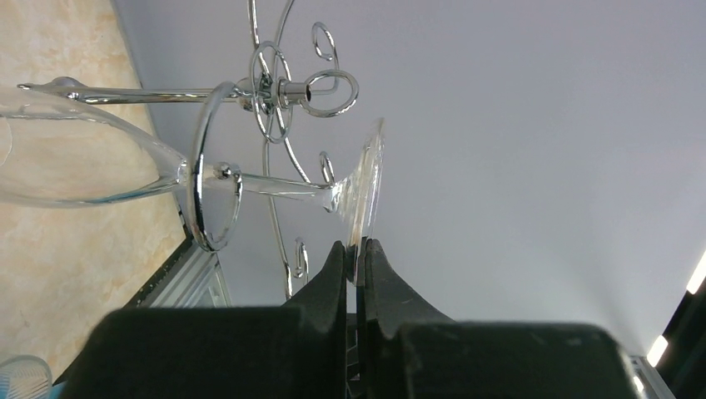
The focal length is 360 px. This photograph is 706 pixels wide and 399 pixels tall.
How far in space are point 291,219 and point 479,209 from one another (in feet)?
1.156

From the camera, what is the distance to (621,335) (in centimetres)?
75.3

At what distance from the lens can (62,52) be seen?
41.4 cm

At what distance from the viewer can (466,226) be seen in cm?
65.9

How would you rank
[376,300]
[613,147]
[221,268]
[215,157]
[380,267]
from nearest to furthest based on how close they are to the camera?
[376,300], [380,267], [613,147], [215,157], [221,268]

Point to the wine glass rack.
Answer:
(275, 87)

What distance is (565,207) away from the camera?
2.029 feet

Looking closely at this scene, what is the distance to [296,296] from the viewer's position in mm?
89

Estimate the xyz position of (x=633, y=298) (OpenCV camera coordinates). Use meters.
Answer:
(0.540, 0.196, 0.700)

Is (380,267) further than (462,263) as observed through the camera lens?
No

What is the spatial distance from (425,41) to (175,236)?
20.92 inches

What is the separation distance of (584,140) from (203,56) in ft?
2.023

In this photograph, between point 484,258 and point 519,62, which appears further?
point 484,258

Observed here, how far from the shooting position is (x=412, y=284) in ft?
2.454

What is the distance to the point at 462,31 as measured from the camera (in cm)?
50.9

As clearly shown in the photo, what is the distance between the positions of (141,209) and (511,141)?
1.938ft

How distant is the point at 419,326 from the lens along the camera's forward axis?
3.5 centimetres

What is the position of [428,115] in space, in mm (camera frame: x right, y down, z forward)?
(110, -134, 570)
